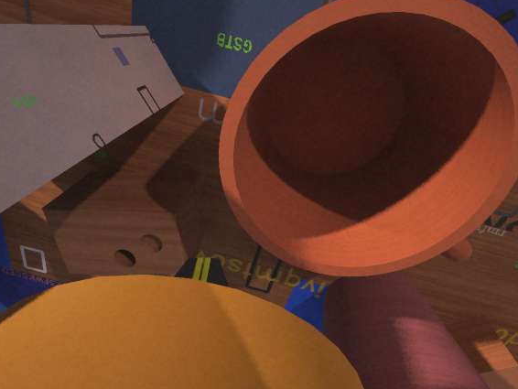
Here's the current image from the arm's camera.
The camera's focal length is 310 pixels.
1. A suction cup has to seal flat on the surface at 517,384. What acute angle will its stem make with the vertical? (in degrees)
0 degrees.
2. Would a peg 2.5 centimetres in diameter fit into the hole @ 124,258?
No.
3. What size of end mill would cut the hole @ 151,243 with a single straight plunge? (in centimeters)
1.2 centimetres.
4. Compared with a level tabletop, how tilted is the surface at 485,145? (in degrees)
89 degrees.
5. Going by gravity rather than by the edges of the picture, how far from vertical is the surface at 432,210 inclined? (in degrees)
1 degree.
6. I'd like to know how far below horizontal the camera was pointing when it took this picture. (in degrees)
62 degrees.
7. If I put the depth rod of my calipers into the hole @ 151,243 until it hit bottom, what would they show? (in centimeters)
0.4 centimetres.
